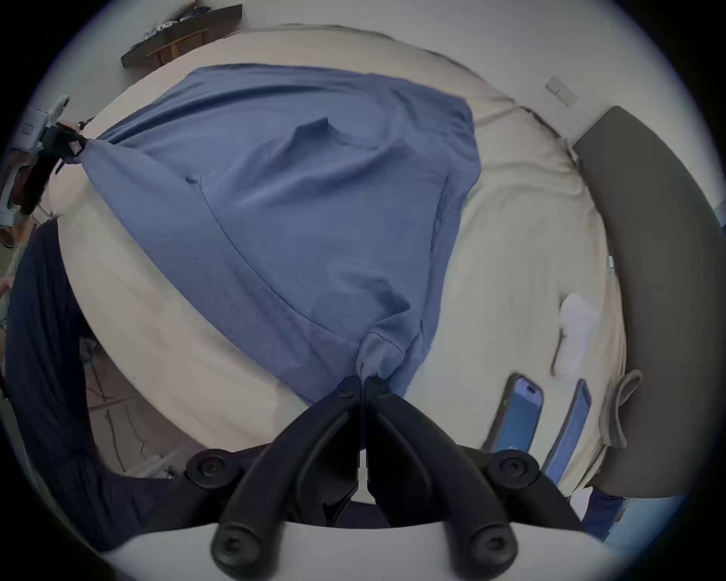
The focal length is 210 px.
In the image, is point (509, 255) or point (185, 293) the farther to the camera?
point (509, 255)

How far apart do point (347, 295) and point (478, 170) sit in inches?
9.74

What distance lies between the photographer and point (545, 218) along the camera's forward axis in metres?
0.269

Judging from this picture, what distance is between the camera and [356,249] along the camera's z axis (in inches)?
6.52

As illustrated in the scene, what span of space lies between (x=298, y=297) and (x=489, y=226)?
8.94 inches

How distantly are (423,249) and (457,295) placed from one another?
54mm

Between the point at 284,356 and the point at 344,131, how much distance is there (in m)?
0.236

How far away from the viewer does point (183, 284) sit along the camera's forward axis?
0.425 feet

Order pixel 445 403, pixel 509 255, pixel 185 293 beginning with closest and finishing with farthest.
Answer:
pixel 185 293, pixel 445 403, pixel 509 255

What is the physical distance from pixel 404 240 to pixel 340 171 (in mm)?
85

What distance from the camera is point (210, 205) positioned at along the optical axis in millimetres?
145

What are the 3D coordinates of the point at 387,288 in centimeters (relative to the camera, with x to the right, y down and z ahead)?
(1.8, -0.2, 15.7)

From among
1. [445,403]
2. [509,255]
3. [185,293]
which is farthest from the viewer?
[509,255]

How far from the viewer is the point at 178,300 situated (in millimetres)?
133

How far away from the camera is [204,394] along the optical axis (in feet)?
0.394

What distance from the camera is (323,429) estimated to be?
0.217 feet

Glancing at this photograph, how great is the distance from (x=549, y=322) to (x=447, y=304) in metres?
0.173

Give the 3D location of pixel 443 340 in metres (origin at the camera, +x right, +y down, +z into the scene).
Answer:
(0.069, 0.042, 0.172)

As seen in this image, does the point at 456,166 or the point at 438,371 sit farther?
the point at 456,166

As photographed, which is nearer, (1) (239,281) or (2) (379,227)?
(1) (239,281)

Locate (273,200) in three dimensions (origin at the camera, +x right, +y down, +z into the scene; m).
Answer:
(-0.073, -0.074, 0.157)

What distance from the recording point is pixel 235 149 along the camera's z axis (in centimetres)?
16.8

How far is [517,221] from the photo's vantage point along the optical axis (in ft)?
0.795
